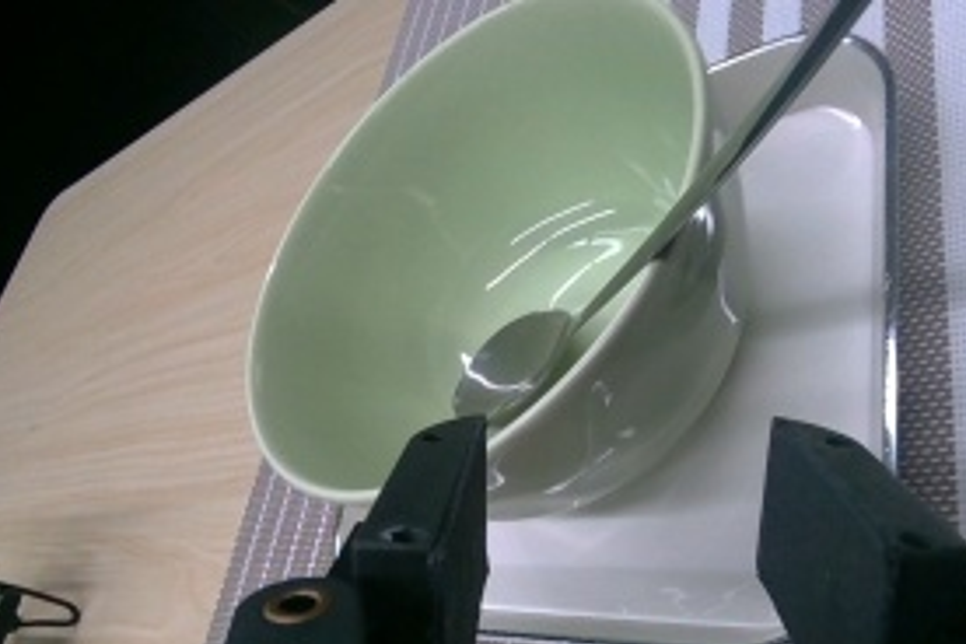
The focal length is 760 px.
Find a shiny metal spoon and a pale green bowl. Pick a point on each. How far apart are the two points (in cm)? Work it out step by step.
Shiny metal spoon: at (512, 362), depth ≈ 20.5 cm
Pale green bowl: at (523, 152), depth ≈ 19.8 cm
Gap in the image plane ≈ 5.4 cm
Depth gap = 20.5 - 19.8 = 0.7 cm
Distance = √(gap in the image plane² + depth gap²) = √(5.4² + 0.7²) = 5.4 cm
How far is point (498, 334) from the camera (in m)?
0.213
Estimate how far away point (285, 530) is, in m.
0.269
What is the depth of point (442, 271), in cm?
21.2
